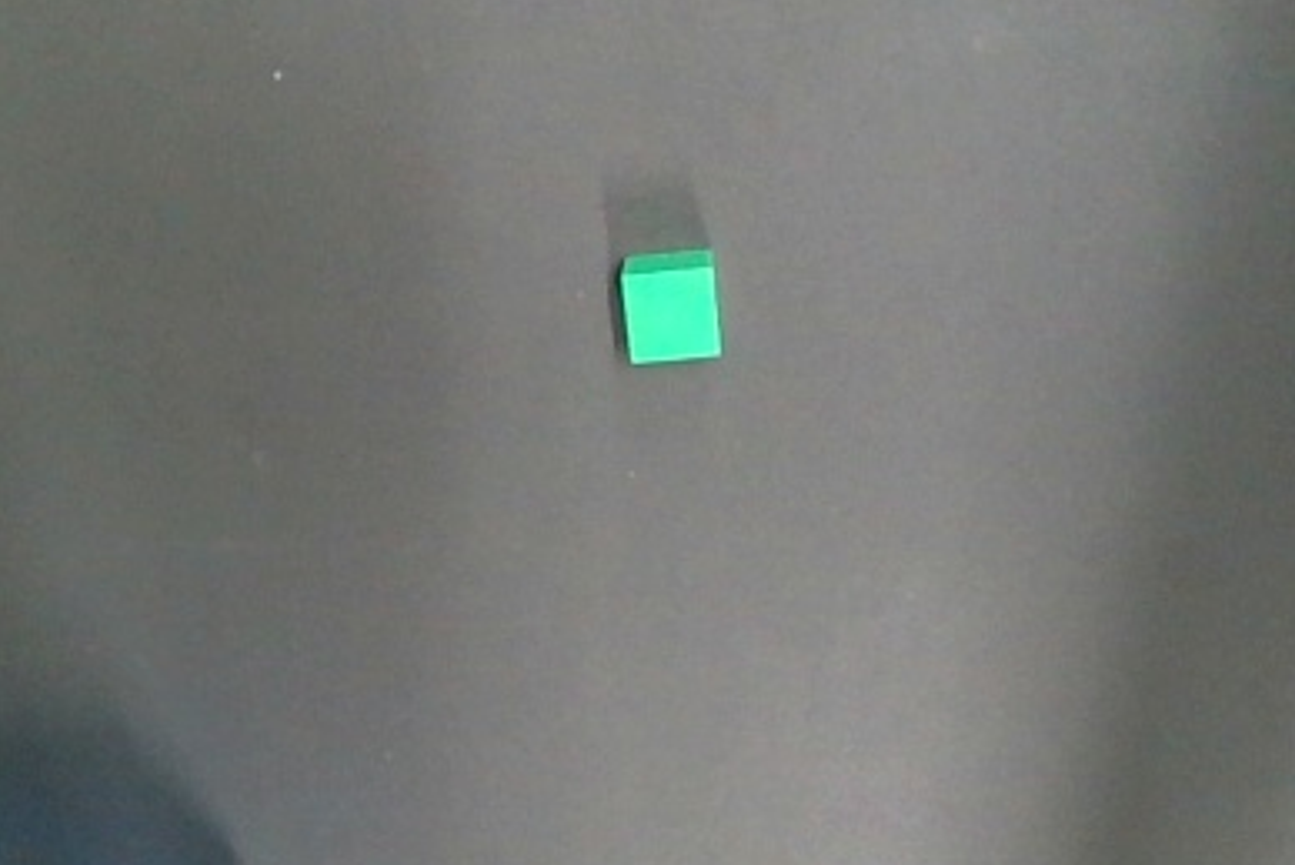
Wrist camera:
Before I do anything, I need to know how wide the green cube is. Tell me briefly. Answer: Looks like 3.5 cm.
